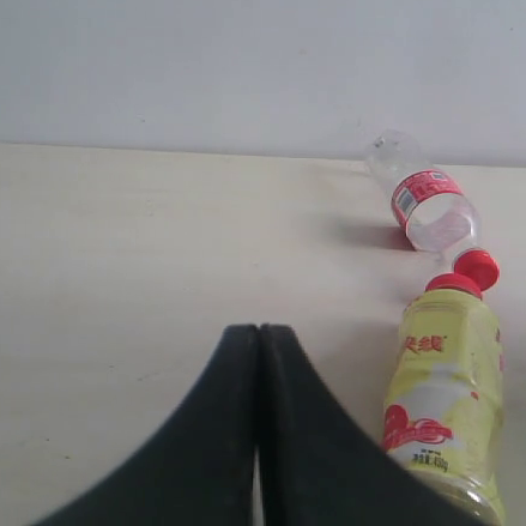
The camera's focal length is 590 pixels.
### State the up/down offset of the bottle @ <445, 391> from the gripper's pointing line in the end effector's frame. (in centimetres) Answer in JSON. Count up as positive.
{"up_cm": -12.5}

### How far should I advance the hand so its fingertips are level with the bottle @ <445, 391>? (in centimetres) Answer in JSON.
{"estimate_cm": 15.8}

### Please say if the bottle @ <445, 391> is on the left or right of the tool. Answer in JSON.
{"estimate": "right"}

